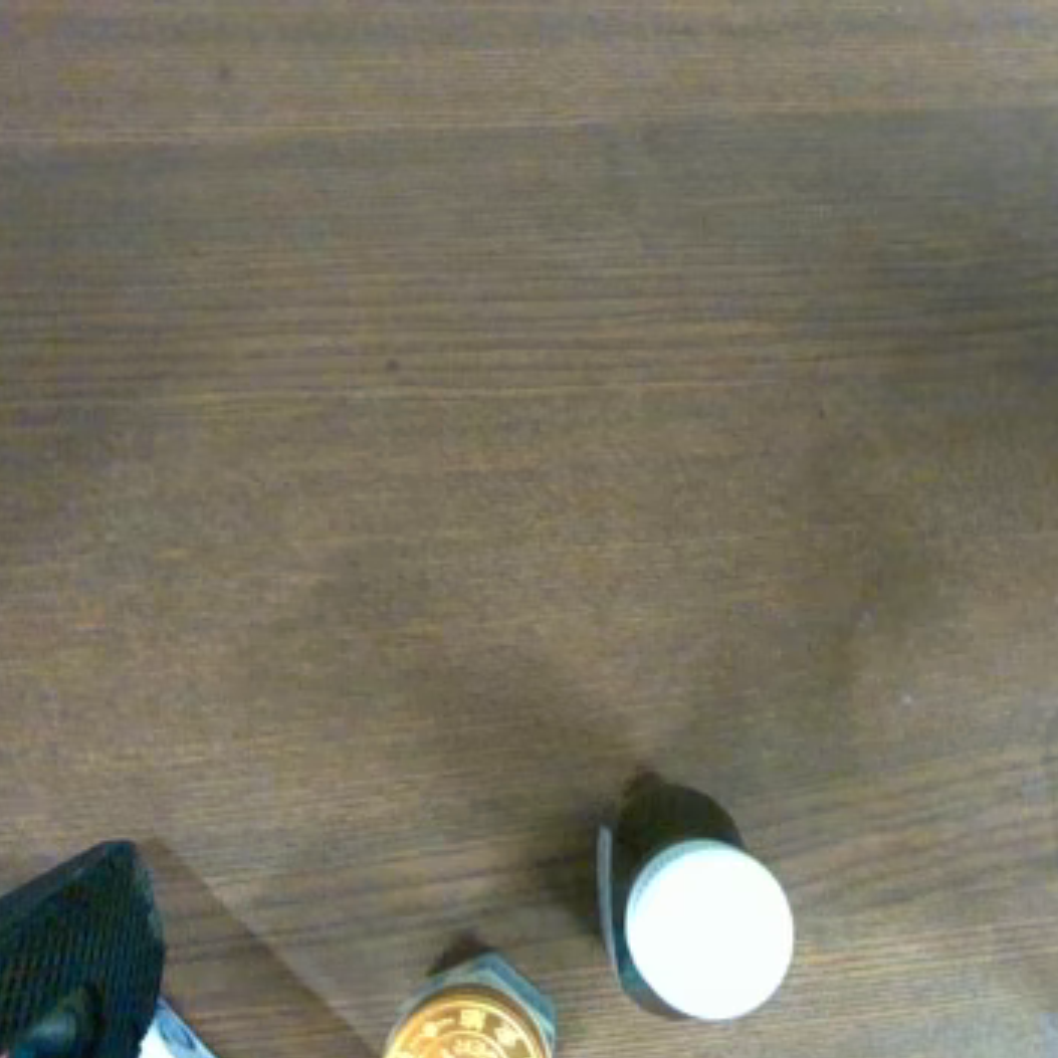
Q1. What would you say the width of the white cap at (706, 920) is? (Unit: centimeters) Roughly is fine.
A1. 3 cm.

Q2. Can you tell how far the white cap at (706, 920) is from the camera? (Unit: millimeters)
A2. 180 mm.

